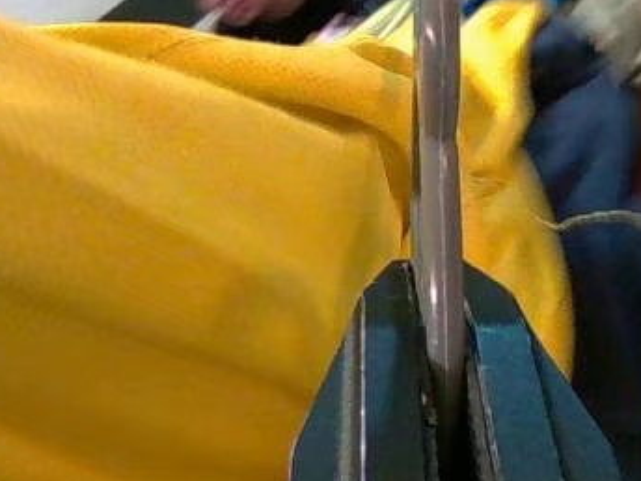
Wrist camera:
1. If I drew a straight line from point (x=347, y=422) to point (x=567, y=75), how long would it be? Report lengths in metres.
0.340 m
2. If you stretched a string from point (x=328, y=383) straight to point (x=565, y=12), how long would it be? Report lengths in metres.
0.401 m
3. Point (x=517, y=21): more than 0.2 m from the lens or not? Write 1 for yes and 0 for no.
1
